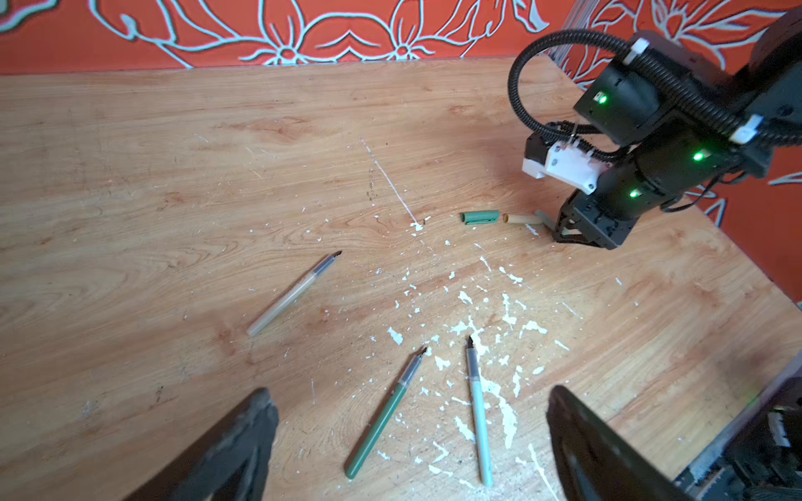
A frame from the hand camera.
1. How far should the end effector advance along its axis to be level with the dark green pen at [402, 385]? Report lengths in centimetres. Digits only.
12.3
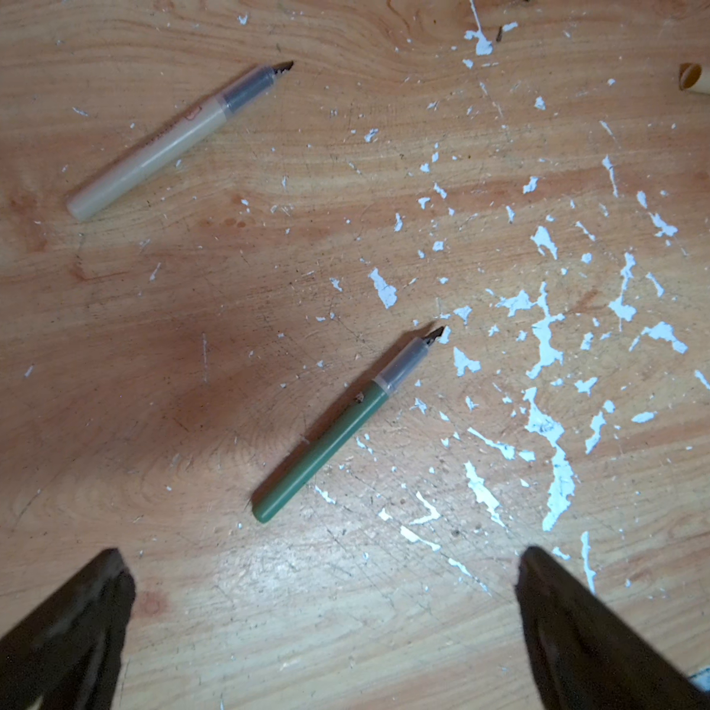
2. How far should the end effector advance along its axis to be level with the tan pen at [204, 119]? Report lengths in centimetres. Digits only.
14.2
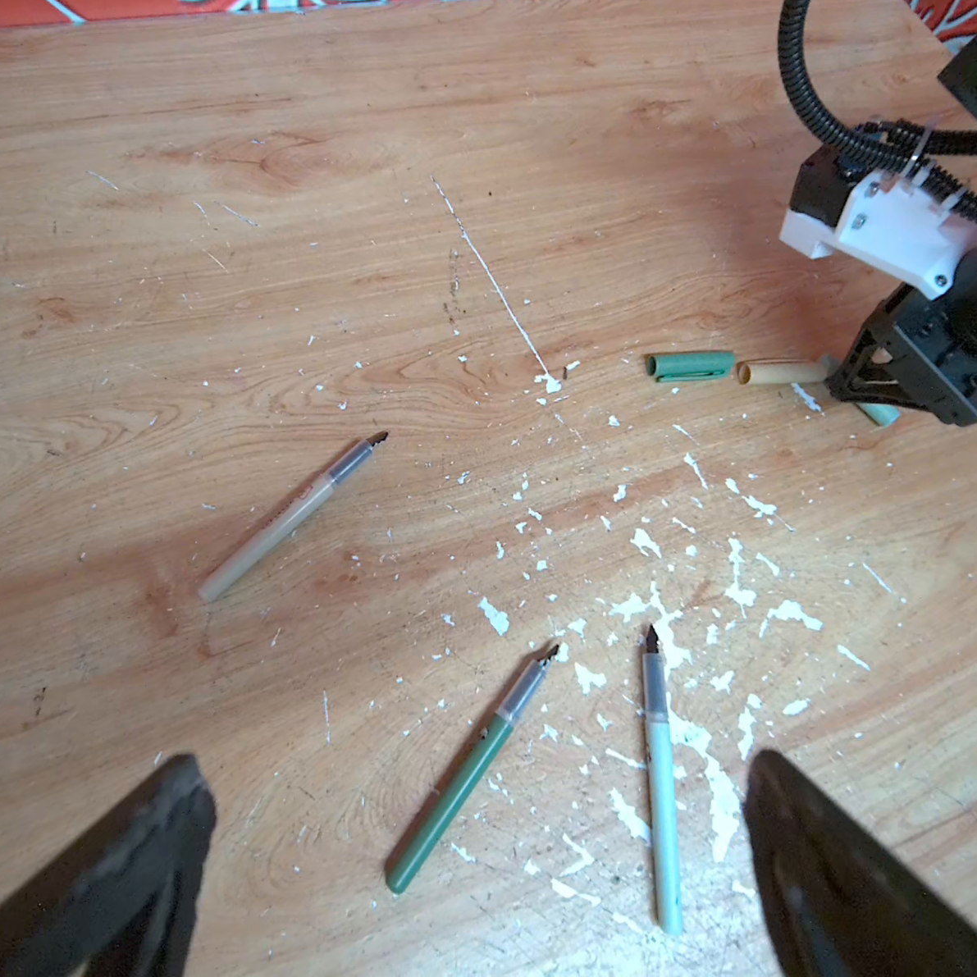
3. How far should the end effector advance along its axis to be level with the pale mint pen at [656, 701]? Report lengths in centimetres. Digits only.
13.3
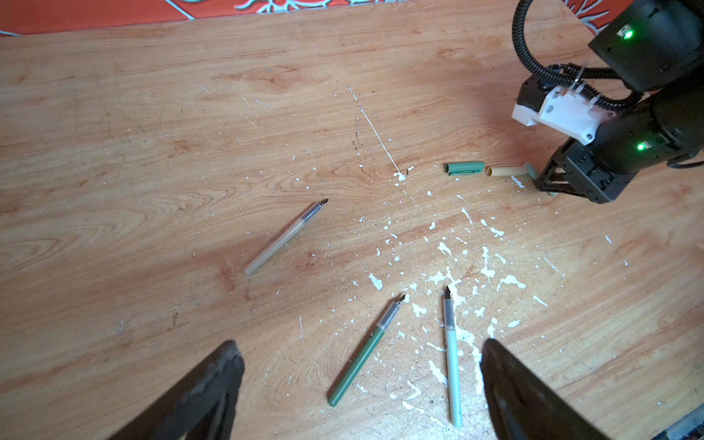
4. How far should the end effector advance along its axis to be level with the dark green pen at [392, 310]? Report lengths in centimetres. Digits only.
13.2
